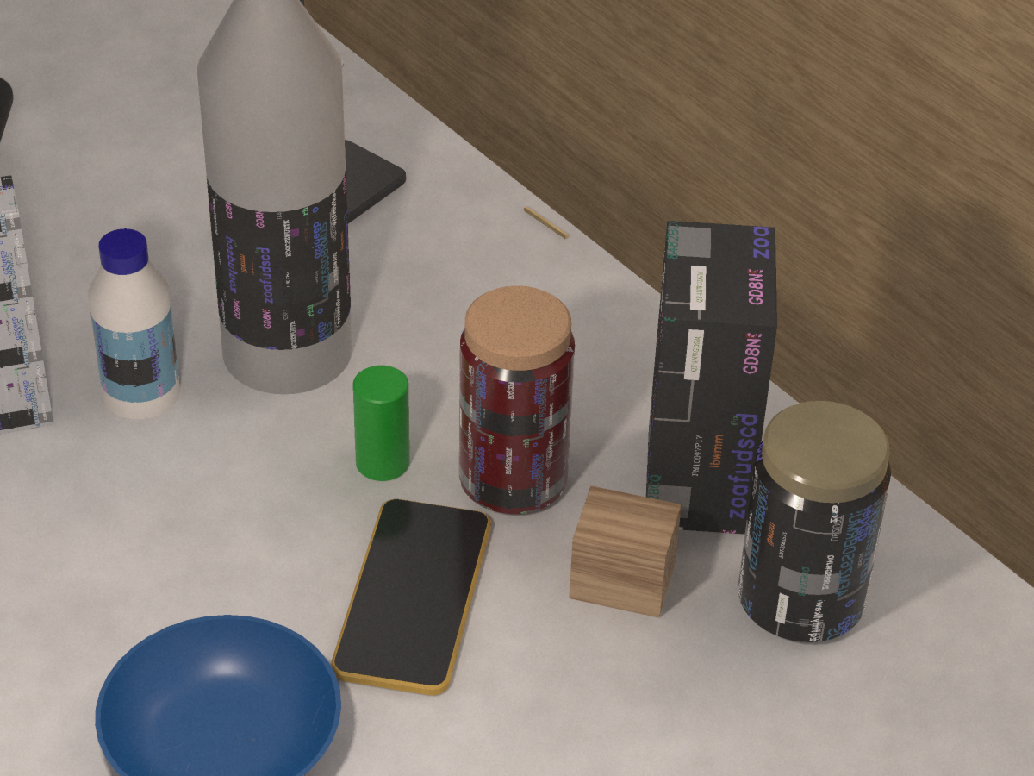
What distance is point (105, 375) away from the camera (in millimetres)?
1450

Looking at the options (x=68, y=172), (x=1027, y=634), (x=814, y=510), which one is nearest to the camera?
(x=814, y=510)

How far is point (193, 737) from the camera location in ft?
4.173

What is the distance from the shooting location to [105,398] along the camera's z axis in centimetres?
146.9

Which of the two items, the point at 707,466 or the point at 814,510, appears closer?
the point at 814,510

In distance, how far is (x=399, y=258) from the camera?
1.593 meters

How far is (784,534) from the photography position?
4.194 ft

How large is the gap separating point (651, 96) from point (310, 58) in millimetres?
695

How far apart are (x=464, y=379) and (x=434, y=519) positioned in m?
0.099

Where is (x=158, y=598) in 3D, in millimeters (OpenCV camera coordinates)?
(-218, 128, 1353)

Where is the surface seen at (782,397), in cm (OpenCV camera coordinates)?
(17.8, 0.6, 149.7)

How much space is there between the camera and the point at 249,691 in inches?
51.08

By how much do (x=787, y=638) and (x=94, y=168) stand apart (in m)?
0.657

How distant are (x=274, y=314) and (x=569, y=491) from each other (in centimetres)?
22.1

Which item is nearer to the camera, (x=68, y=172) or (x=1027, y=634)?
(x=1027, y=634)

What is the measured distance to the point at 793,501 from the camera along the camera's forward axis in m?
1.262

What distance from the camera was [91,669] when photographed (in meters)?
1.312
